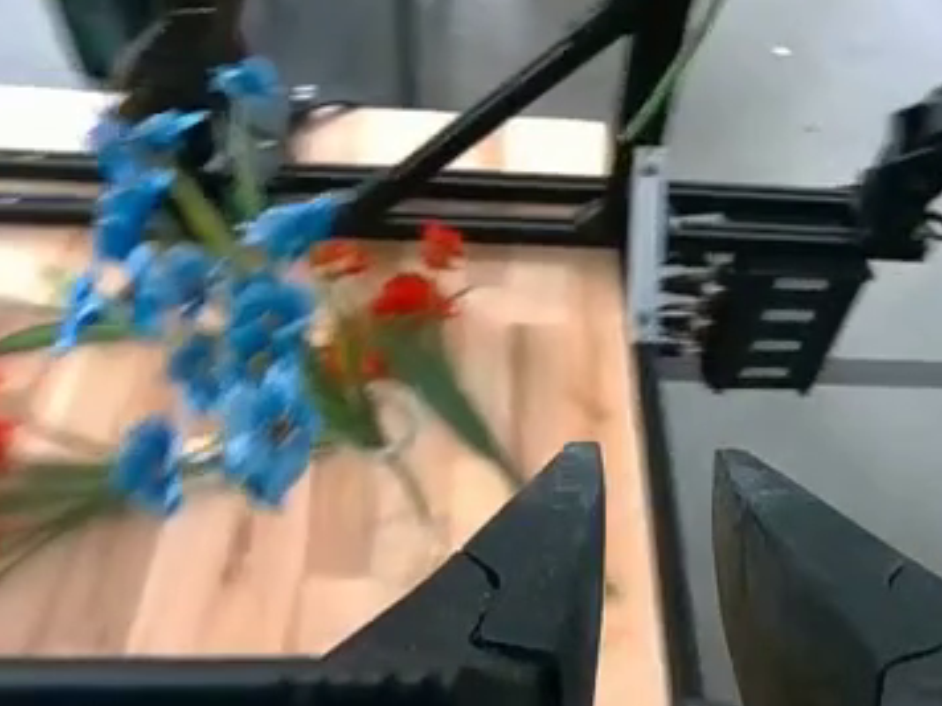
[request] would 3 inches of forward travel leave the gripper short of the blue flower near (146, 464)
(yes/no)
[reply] Yes.
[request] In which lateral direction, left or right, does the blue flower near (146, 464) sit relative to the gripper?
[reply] Left.
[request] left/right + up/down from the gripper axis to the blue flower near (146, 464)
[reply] 6.2 inches left and 3.1 inches down.
